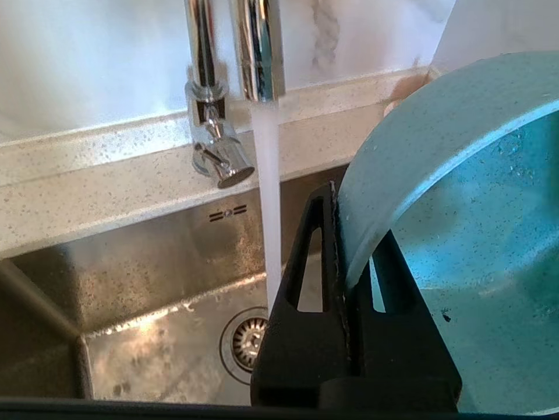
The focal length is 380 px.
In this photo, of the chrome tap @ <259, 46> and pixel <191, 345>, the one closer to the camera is the chrome tap @ <259, 46>.
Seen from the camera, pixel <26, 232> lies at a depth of 41 centimetres.
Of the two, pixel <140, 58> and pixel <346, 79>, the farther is pixel <346, 79>.
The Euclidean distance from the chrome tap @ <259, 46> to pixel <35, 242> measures 35 centimetres.
